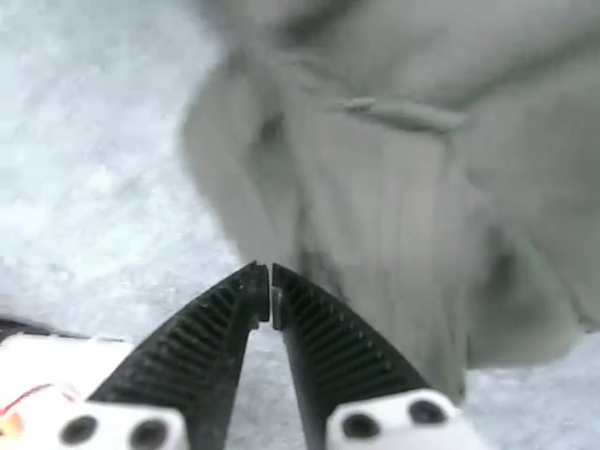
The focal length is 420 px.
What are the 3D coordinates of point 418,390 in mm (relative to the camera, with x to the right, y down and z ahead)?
(25, 34, 84)

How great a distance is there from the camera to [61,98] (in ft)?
0.417

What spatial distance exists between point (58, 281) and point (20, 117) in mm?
59

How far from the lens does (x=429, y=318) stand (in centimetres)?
15.2

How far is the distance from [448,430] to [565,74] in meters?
0.102

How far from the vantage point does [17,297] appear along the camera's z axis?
159 millimetres

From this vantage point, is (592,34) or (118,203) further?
(118,203)

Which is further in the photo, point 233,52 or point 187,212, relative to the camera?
point 187,212

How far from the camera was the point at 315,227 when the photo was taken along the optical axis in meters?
0.139

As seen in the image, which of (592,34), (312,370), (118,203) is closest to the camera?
(312,370)

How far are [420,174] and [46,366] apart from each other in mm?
156

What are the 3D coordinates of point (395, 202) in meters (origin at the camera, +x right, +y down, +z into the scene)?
(0.032, -0.006, 0.136)

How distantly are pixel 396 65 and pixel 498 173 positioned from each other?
0.047 meters

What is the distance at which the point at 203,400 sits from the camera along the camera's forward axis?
0.270 ft

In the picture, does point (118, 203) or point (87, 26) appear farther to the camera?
point (118, 203)

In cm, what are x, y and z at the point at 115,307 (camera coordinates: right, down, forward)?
(-6.7, 3.2, 16.0)

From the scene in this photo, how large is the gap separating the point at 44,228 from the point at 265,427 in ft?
0.399

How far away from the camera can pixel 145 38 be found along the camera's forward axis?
118 millimetres

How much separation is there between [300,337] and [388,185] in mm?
58

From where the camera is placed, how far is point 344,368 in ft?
0.300

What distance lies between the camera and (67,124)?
0.427 ft

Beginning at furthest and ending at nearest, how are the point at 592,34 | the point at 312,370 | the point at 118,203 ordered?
the point at 118,203 > the point at 592,34 > the point at 312,370

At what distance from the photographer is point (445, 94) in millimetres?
124
